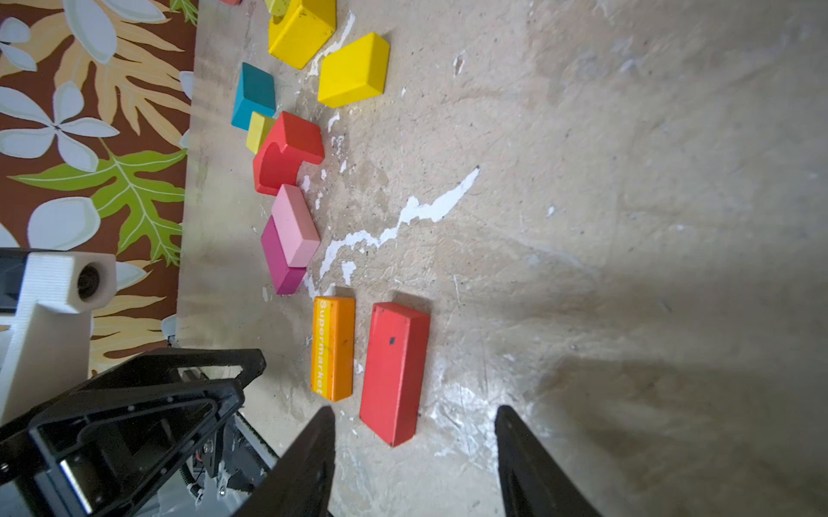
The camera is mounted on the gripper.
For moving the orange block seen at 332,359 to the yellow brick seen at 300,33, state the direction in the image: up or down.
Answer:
up
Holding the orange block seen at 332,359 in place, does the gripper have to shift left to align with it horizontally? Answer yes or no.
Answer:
yes
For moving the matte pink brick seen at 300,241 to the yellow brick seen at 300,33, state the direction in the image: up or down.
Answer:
up
